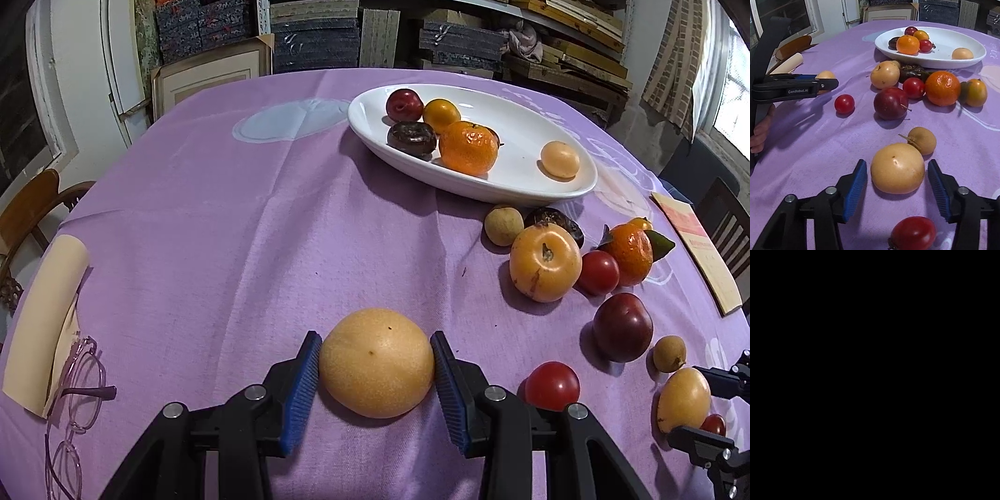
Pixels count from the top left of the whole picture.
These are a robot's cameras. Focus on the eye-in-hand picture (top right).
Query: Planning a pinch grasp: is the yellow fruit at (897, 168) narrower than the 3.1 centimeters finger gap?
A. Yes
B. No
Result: B.
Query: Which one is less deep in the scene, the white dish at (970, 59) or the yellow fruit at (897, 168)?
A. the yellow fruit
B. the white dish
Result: A.
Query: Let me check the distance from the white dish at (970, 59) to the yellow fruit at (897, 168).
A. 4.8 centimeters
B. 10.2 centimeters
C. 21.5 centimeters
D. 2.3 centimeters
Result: C.
